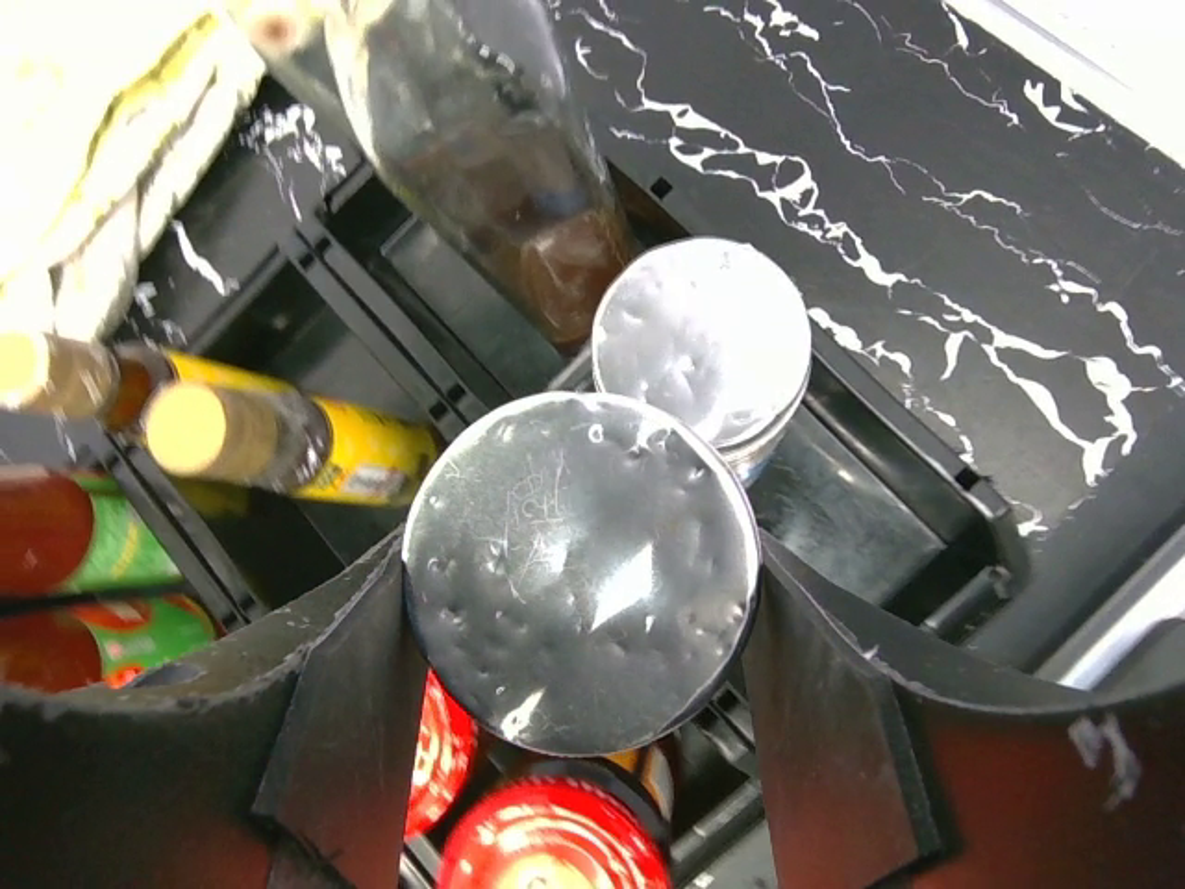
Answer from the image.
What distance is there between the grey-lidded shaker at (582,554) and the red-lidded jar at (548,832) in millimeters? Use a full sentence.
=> Taking depth into account, the grey-lidded shaker at (582,554) and the red-lidded jar at (548,832) are 122 millimetres apart.
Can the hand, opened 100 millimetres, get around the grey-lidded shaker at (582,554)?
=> Yes.
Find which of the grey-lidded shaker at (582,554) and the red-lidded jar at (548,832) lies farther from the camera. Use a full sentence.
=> Comparing the red-lidded jar at (548,832) and the grey-lidded shaker at (582,554), the more distant object is the red-lidded jar.
